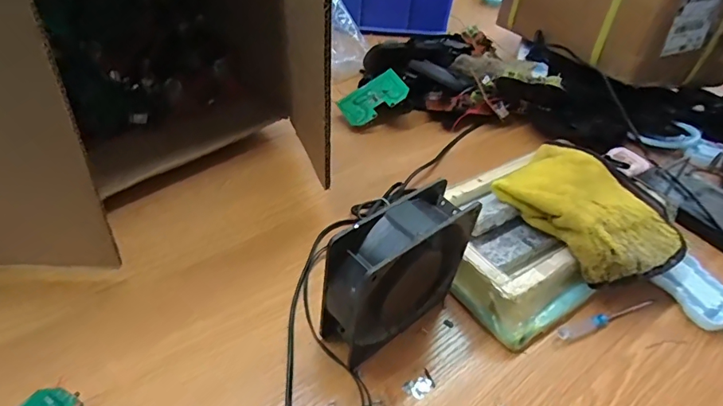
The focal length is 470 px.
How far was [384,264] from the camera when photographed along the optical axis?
291 millimetres

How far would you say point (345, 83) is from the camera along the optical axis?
2.301 ft

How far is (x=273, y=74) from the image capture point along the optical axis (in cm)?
59.3

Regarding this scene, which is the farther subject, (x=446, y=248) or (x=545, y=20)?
(x=545, y=20)

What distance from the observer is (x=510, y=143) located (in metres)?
0.66

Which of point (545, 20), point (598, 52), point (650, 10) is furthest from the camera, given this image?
point (545, 20)

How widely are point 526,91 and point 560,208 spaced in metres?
0.29

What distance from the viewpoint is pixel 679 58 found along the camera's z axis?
66.3cm

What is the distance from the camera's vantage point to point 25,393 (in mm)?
330

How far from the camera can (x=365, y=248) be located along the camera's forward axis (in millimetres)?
318

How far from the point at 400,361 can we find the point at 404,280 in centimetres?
6.4

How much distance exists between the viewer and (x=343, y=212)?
49.7 centimetres

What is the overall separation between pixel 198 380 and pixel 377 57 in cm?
51.8

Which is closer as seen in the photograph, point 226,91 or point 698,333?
point 698,333

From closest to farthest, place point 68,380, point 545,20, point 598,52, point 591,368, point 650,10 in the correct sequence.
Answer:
point 68,380, point 591,368, point 650,10, point 598,52, point 545,20

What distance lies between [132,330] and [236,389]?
0.339ft

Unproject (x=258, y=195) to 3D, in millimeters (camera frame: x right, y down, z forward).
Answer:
(-114, -8, 513)

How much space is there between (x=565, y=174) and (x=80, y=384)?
0.47m

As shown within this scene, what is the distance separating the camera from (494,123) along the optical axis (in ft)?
2.20

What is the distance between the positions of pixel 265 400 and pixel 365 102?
1.351ft

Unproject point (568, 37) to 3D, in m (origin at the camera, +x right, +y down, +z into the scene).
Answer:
(0.327, -0.261, 0.737)

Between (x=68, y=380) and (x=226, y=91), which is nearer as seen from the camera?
(x=68, y=380)

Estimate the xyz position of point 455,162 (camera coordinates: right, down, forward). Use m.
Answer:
(0.121, -0.052, 0.604)
